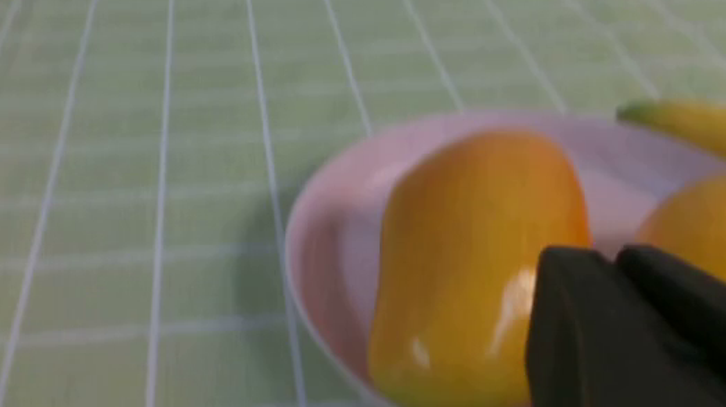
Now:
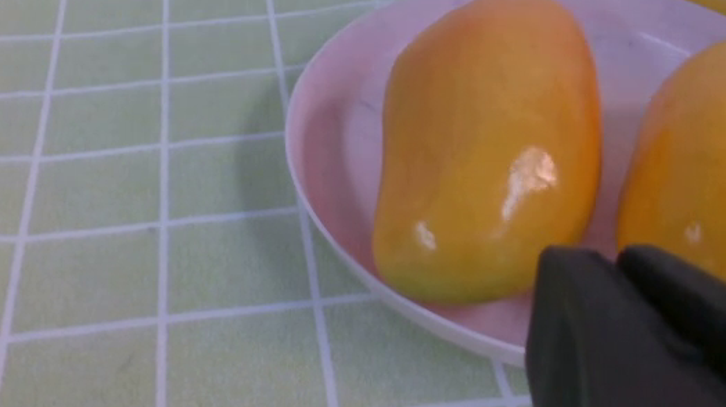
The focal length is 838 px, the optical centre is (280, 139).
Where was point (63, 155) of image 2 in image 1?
[58, 261]
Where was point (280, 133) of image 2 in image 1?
[273, 244]
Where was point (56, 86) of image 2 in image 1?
[54, 195]
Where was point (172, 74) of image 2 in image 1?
[168, 186]
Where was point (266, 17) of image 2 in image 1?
[261, 136]
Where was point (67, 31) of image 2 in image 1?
[68, 143]
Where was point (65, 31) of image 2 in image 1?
[67, 143]
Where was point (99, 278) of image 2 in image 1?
[87, 384]
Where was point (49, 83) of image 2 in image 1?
[47, 192]
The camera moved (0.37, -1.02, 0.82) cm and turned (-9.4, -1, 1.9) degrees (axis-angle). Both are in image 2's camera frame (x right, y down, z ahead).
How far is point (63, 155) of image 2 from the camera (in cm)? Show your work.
Same point in image 1: (58, 261)
Lens distortion: small
Corrected for the turn = (58, 261) rotated by (9.4, 1, -1.9) degrees = (78, 129)
Parallax in y = 129 - 155 = -26 px
Pixels from centre = 129 - 139 = -10 px
Depth = (focal length × move down - pixels from centre × move ahead) / parallax = (838 × (-1.02) - (-10) × 0.82) / (-26) = (-854.76 - (-8.2)) / (-26) = -846.56 / (-26) = 32.6 cm
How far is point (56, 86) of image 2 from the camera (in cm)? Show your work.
Same point in image 1: (54, 195)
Lens distortion: small
Corrected for the turn = (54, 195) rotated by (9.4, 1, -1.9) degrees = (69, 64)
Parallax in y = 64 - 86 = -22 px
Pixels from centre = 64 - 139 = -75 px
Depth = (focal length × move down - pixels from centre × move ahead) / parallax = (838 × (-1.02) - (-75) × 0.82) / (-22) = (-854.76 - (-61.5)) / (-22) = -793.26 / (-22) = 36.1 cm
